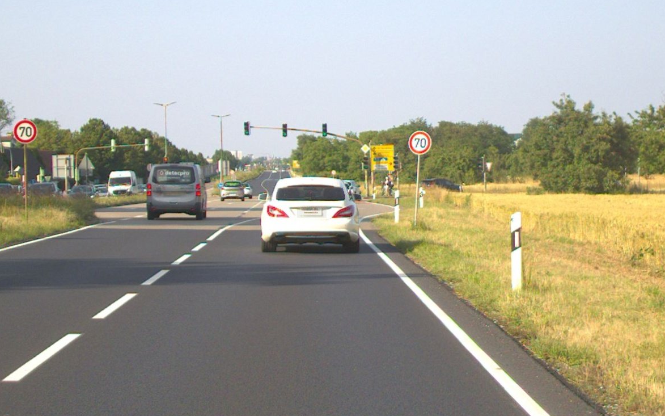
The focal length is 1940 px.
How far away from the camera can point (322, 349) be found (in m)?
17.1

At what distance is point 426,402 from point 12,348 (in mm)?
4803

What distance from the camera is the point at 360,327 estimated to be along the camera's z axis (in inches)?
752

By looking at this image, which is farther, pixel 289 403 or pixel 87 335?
pixel 87 335

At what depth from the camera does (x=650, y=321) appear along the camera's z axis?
782 inches

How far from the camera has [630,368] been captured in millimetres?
15642

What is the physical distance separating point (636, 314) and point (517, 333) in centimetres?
244

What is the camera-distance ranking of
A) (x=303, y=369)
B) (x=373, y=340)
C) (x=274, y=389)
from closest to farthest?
(x=274, y=389), (x=303, y=369), (x=373, y=340)

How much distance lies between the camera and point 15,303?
22.2 meters

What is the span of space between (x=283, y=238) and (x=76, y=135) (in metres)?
14.6

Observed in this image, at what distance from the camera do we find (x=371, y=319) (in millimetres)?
19968

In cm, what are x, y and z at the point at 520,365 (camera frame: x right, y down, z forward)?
(147, 123, 1522)

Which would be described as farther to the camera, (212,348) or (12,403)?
(212,348)

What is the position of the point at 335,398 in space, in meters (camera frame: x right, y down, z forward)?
(0.02, 1.29, 13.23)

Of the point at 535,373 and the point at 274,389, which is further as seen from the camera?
the point at 535,373

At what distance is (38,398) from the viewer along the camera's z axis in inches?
512

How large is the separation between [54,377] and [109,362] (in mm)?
1163

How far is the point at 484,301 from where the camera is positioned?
23167 mm

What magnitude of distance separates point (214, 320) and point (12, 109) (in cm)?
3005

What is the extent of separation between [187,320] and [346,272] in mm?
9735

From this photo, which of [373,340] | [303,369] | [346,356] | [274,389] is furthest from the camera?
[373,340]

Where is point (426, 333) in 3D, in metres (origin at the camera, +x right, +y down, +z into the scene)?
(0.89, 1.17, 18.32)

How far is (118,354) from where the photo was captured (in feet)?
52.4
